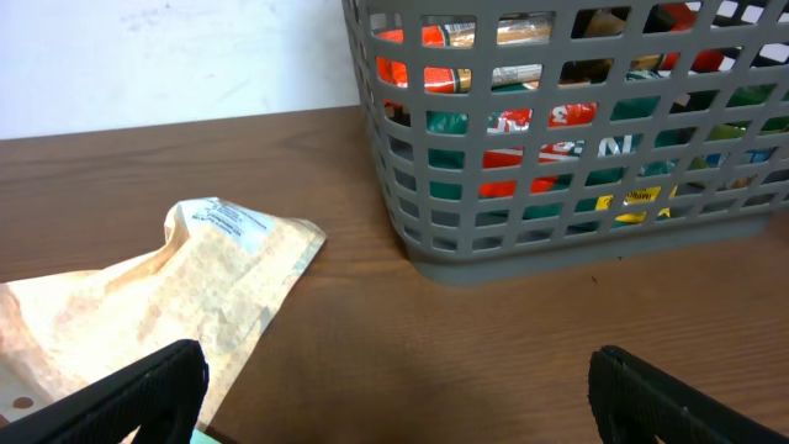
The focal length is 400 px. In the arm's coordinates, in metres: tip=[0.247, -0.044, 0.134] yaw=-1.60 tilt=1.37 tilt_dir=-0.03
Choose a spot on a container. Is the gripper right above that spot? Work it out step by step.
Container: pixel (556, 234)
Spot straight below the gripper: below the image
Error right in the image ≈ 0.109 m
Error up in the image ≈ 0.160 m
Image right, in the arm's axes = (cos(yaw), sin(yaw)) = (cos(-1.60), sin(-1.60)) = (-0.029, -1.000)
Image up, in the arm's axes = (-sin(yaw), cos(yaw)) = (1.000, -0.029)
Move = error right × image right + error up × image up = 0.109 × (-0.029, -1.000) + 0.160 × (1.000, -0.029) = (0.157, -0.114) m
Goal = tip + move = (0.247, -0.044) + (0.157, -0.114) = (0.404, -0.158) m
Length of the move = √(0.157² + (-0.114)²) = 0.194 m
Lined up (within 0.02 m)? 0.194 ≥ 0.02, so no
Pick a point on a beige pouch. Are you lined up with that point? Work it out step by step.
Beige pouch: pixel (162, 296)
Spot straight below the gripper: below the image
Error right in the image ≈ -0.156 m
Error up in the image ≈ 0.121 m
Image right, in the arm's axes = (cos(yaw), sin(yaw)) = (cos(-1.60), sin(-1.60)) = (-0.029, -1.000)
Image up, in the arm's axes = (-sin(yaw), cos(yaw)) = (1.000, -0.029)
Move = error right × image right + error up × image up = -0.156 × (-0.029, -1.000) + 0.121 × (1.000, -0.029) = (0.126, 0.152) m
Goal = tip + move = (0.247, -0.044) + (0.126, 0.152) = (0.373, 0.108) m
Length of the move = √(0.126² + 0.152²) = 0.197 m
Lined up (within 0.02 m)? 0.197 ≥ 0.02, so no
